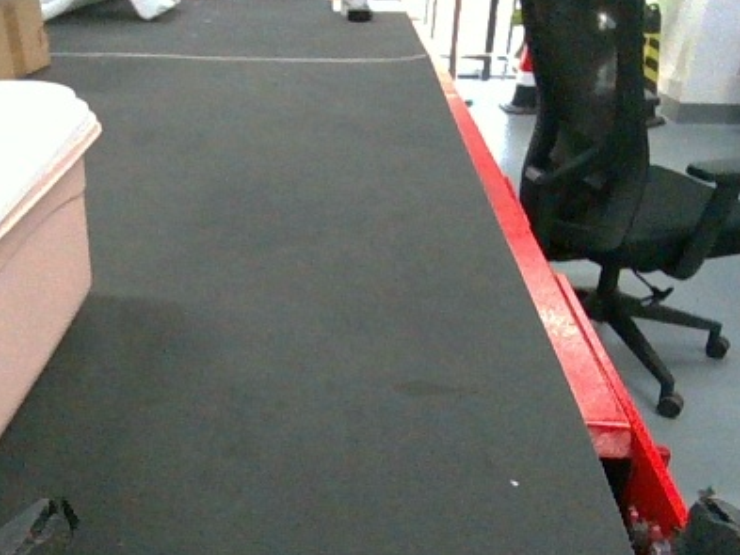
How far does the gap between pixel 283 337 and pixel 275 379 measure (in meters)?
0.058

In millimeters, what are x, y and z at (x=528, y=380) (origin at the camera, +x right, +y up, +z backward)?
(107, -72, -525)

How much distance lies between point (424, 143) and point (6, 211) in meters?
0.719

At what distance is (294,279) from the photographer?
0.660m

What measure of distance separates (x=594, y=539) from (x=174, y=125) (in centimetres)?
87.5

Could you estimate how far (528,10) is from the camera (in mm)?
1804

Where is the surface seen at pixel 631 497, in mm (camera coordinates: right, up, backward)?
(161, -137, -470)

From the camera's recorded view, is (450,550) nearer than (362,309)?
Yes

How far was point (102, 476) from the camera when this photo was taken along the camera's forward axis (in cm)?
41.1

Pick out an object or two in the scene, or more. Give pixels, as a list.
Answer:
- black office chair [620,166]

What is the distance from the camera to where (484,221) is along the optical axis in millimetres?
802

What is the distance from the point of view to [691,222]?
183.1 cm

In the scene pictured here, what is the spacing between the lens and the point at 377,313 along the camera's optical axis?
0.607 metres

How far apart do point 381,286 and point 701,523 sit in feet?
1.824

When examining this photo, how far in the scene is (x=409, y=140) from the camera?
3.451 ft

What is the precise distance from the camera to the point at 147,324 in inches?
22.44

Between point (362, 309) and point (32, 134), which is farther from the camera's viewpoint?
point (362, 309)
